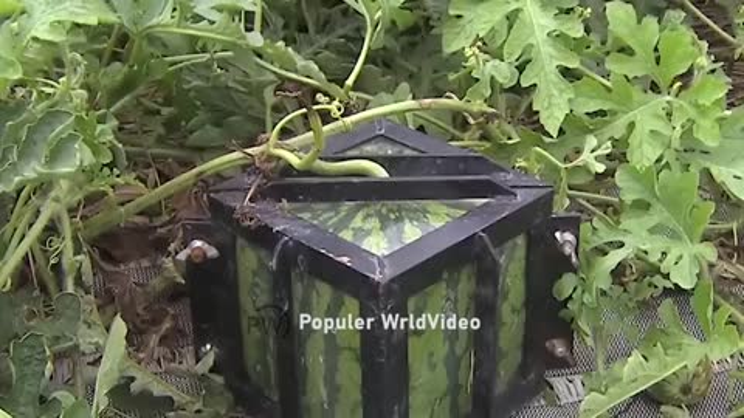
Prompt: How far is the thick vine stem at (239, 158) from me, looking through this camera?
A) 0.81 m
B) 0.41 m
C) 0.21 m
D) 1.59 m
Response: D

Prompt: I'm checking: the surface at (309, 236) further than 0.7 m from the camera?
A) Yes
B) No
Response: A

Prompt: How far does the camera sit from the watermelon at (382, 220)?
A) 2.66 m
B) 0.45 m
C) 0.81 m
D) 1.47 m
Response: D

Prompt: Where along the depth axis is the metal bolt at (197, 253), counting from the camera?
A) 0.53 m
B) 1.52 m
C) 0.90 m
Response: B

